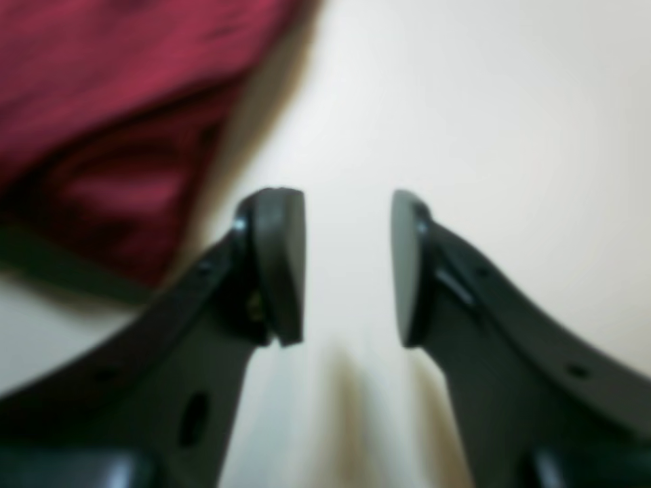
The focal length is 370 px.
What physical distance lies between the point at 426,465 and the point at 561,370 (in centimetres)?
13.0

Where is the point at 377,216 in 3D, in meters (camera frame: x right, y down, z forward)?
(0.023, -0.012, 0.165)

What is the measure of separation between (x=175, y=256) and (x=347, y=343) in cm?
7.9

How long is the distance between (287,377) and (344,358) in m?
0.025

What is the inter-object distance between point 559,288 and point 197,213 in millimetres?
167

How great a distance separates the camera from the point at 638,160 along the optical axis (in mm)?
180

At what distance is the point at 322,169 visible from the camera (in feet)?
0.545

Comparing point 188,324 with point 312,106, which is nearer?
point 188,324

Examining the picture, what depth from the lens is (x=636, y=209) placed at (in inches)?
6.94

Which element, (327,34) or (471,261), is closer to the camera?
(471,261)

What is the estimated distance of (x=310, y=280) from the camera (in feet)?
0.524

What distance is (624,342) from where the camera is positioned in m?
0.167

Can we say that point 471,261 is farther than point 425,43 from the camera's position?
No

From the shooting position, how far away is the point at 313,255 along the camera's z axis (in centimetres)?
16.1

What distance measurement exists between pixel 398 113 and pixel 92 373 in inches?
6.17

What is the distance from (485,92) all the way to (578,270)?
97mm

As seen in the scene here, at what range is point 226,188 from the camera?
0.533 ft

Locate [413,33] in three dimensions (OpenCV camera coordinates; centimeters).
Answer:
(4.3, -10.2, 17.8)

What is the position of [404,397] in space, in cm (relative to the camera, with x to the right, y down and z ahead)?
(3.4, 6.6, 15.7)

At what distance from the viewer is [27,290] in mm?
151

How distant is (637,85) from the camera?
0.608 feet
